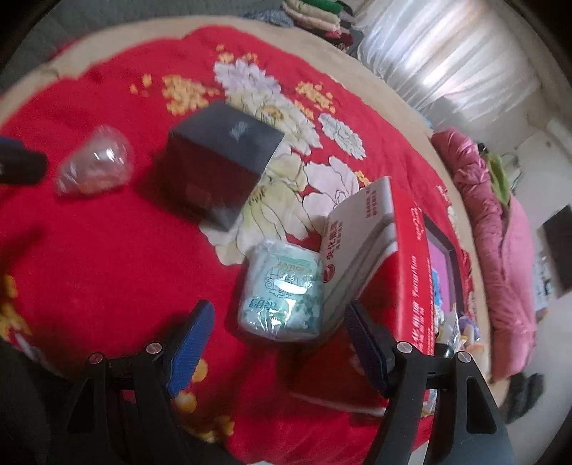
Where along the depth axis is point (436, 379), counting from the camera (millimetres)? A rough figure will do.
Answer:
56
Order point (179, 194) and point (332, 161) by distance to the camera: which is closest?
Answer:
point (179, 194)
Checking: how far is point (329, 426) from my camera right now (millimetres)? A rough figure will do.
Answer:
141
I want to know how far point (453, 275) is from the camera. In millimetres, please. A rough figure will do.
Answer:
327
